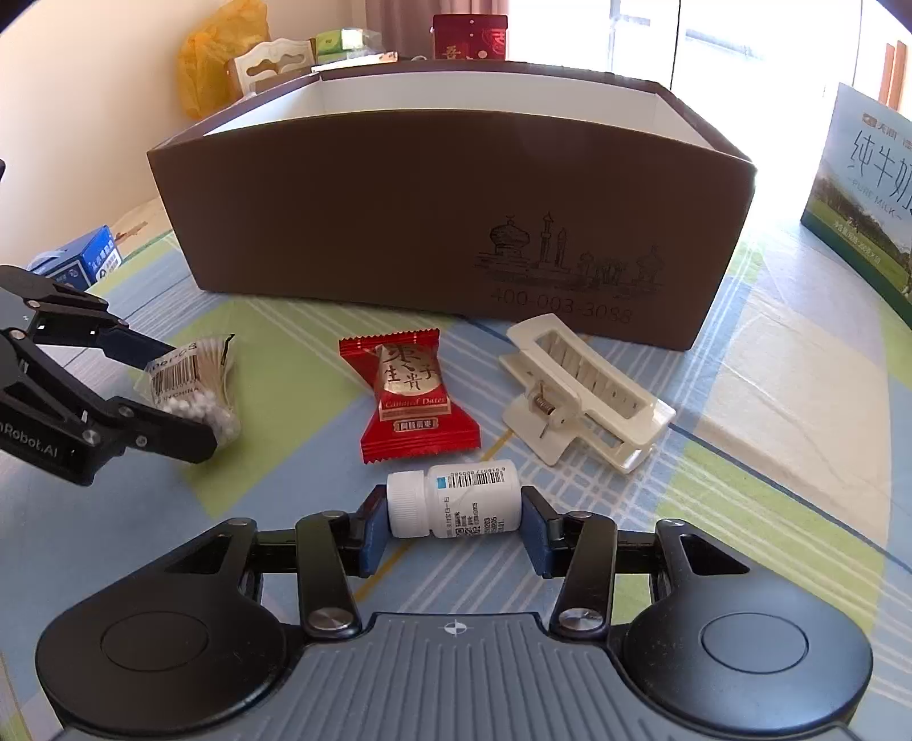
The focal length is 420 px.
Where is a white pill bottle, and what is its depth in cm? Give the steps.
Pixel: (455, 506)
Edge pixels: (451, 464), (457, 536)
Apparent size = √((457 - 451)² + (536 - 464)²) = 72 px
Physical size ≈ 2.2 cm
Distance from the camera = focal length × physical size / apparent size = 420 × 2.2 / 72 = 12.8 cm
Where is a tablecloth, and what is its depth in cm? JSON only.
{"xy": [758, 455], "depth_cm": 15.7}
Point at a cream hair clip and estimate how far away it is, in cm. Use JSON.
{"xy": [581, 393], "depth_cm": 15.9}
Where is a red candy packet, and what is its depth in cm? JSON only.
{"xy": [411, 397], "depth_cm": 16.3}
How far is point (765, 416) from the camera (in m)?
0.171
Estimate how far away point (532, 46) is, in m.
1.251
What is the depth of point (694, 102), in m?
1.070
